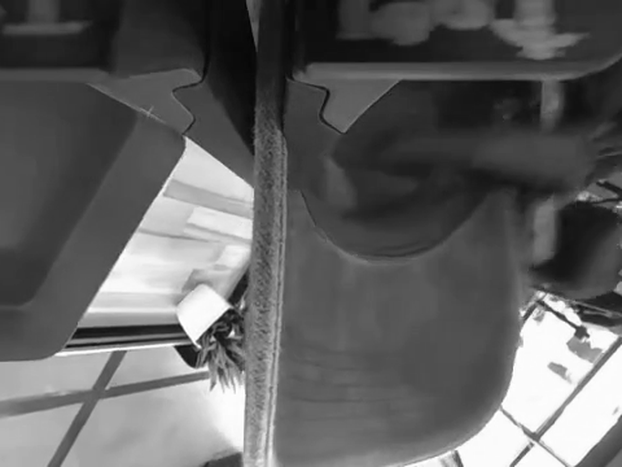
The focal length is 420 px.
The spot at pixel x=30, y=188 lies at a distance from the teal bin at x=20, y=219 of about 32 millimeters.
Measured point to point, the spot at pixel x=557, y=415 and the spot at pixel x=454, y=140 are 3960 millimeters apart.
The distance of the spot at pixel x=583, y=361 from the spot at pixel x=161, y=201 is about 3828 millimeters.
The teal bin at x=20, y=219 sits 375 millimeters from the camera.
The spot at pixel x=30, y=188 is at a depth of 366 millimeters.
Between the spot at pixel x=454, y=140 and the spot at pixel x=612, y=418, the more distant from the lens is the spot at pixel x=612, y=418.
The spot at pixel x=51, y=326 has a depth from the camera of 402 millimeters.
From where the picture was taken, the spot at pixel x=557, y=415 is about 3315 millimeters away.
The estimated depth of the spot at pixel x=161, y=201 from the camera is 467 millimeters.
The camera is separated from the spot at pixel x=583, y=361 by 3328 millimeters.
